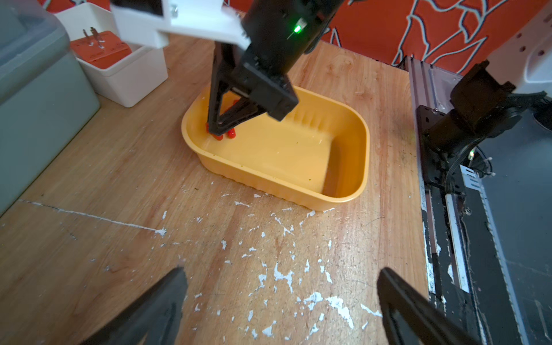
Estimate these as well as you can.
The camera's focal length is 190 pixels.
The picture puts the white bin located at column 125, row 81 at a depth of 28.3cm.
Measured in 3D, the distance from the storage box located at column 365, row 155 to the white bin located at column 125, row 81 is 35.9cm.
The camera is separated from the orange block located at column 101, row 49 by 27.9cm.
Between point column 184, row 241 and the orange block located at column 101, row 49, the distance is 28.5cm.
